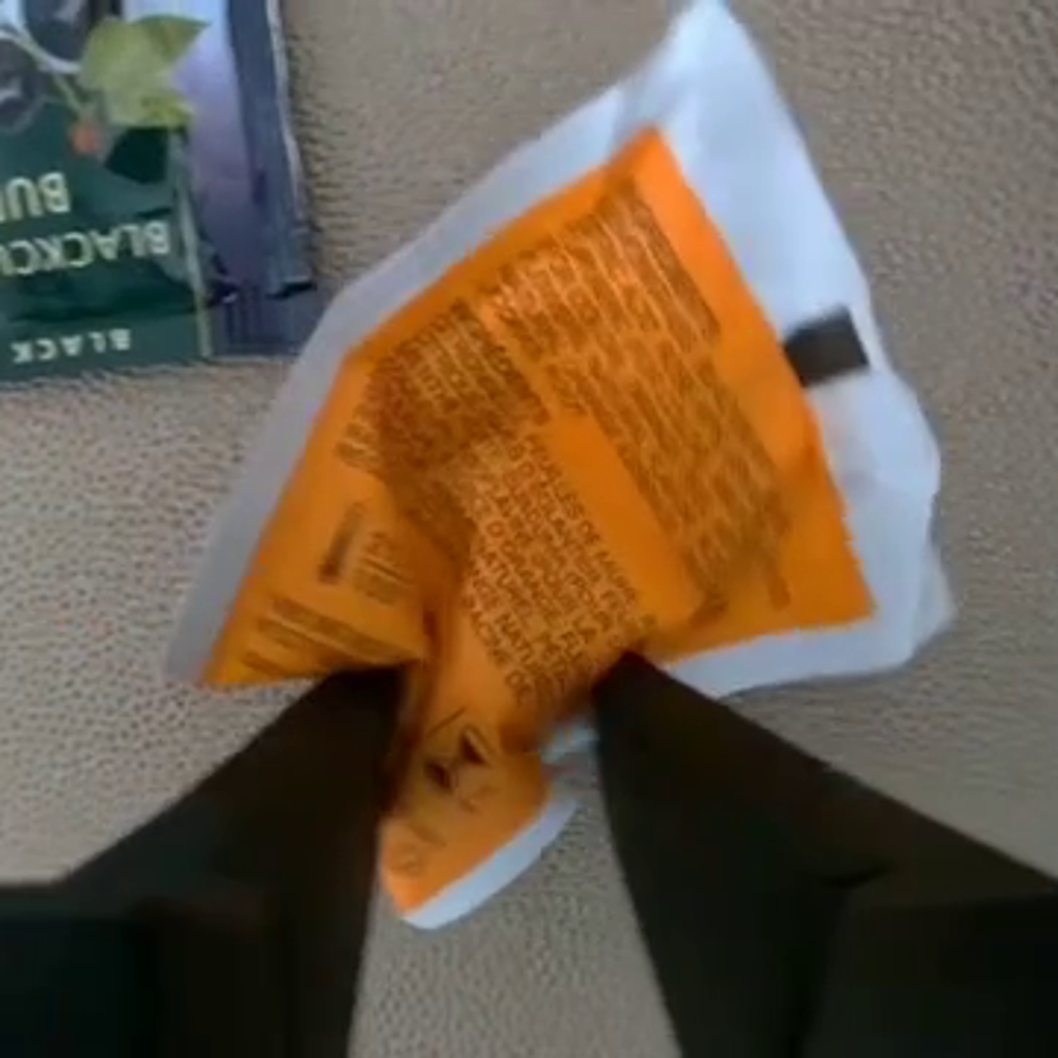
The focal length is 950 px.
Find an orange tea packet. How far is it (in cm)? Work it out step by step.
Position in the image: (562, 504)
Opposite edges: (389, 263), (741, 688)
Apparent size = sqrt((741 - 389)^2 + (688 - 263)^2) = 552 px
Physical size: about 5.4 cm
Distance = focal length * physical size / apparent size = 950 * 5.4 / 552 = 9.3 cm
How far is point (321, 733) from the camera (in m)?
0.08
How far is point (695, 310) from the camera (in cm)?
8.9
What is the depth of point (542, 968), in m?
0.10
